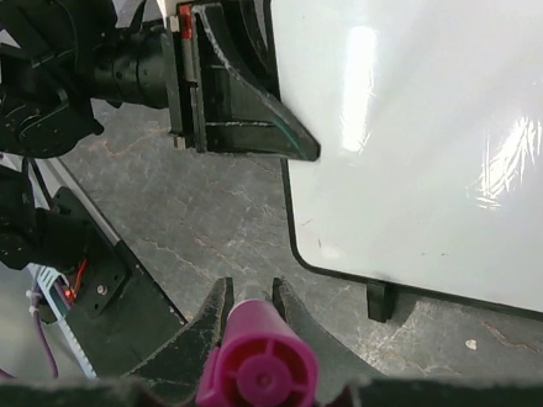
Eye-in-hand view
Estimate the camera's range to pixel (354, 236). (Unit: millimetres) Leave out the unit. 337
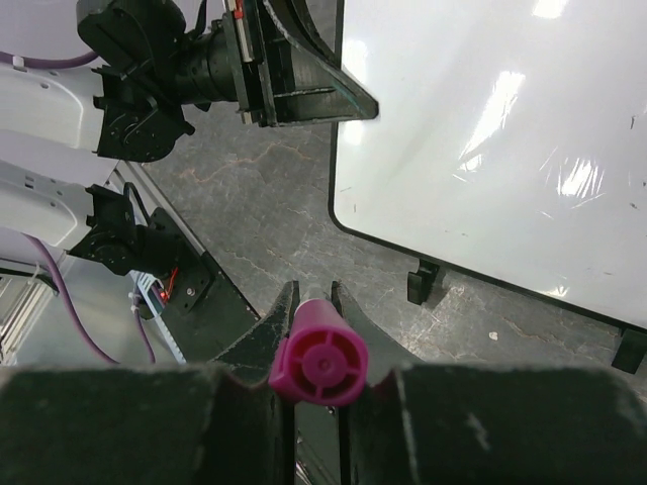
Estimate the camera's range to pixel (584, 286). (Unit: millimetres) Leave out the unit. 259
